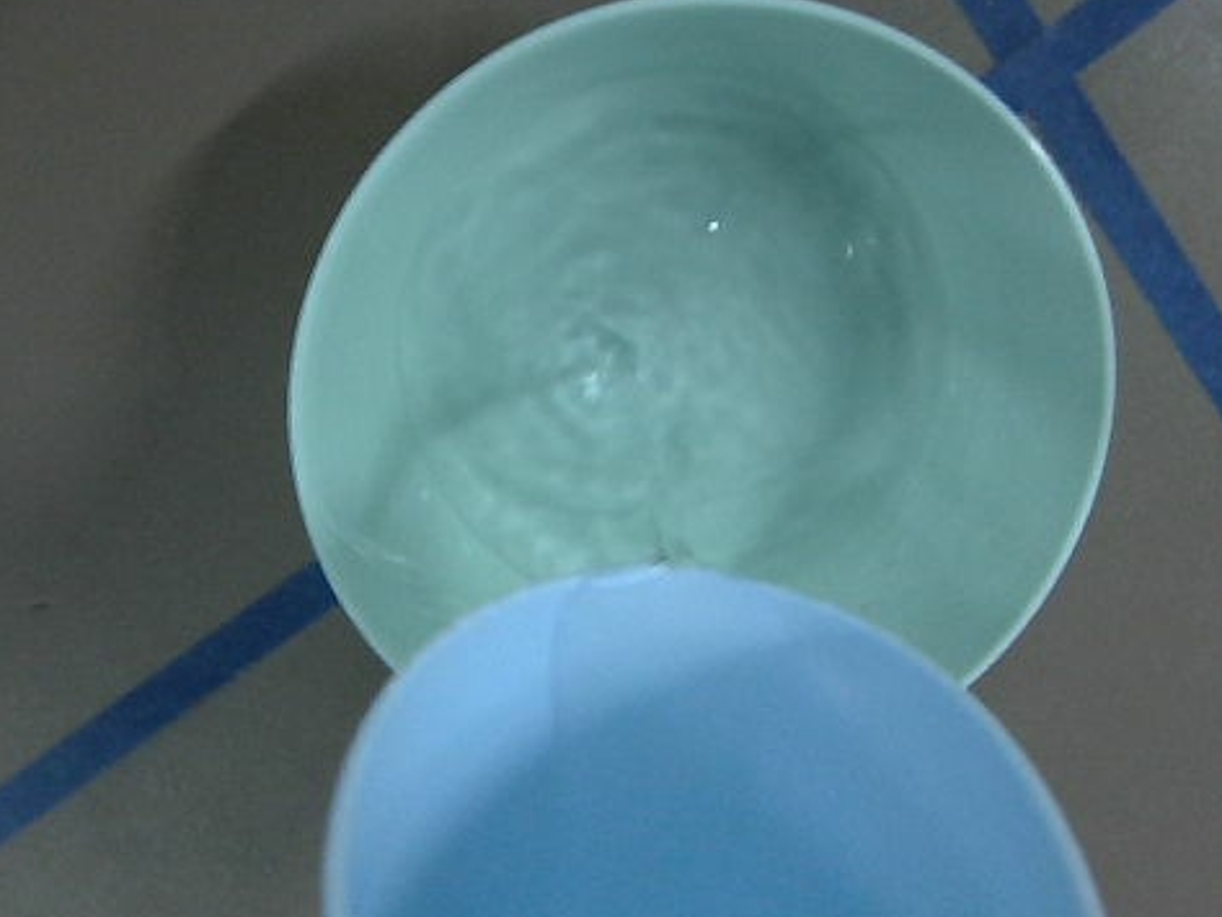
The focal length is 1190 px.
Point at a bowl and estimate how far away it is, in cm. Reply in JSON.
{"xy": [714, 282], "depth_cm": 20.7}
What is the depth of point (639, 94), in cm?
19.2
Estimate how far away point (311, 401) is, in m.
0.17
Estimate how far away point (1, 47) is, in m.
0.20
